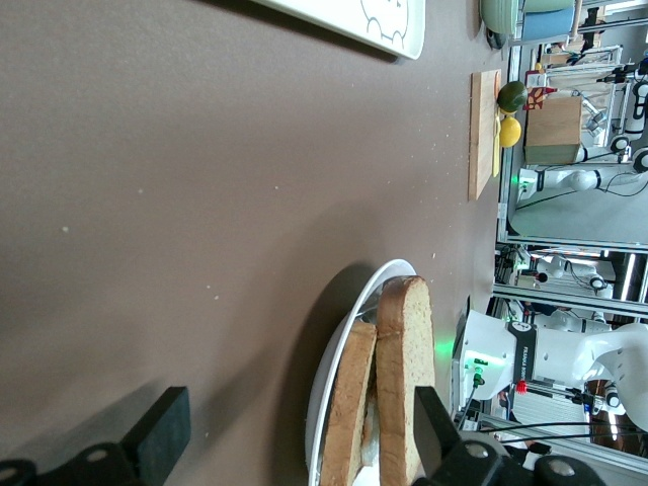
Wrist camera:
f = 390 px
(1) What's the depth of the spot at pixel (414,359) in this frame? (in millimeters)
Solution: Approx. 281 millimeters.
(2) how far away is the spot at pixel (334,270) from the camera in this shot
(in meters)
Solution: Approx. 0.28 meters.
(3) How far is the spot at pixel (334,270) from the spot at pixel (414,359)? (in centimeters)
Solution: Approx. 9 centimeters.
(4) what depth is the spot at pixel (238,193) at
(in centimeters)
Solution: Approx. 18 centimeters.
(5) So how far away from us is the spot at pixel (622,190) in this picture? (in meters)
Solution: Approx. 2.22 meters.
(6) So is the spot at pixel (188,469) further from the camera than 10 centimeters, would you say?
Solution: Yes.
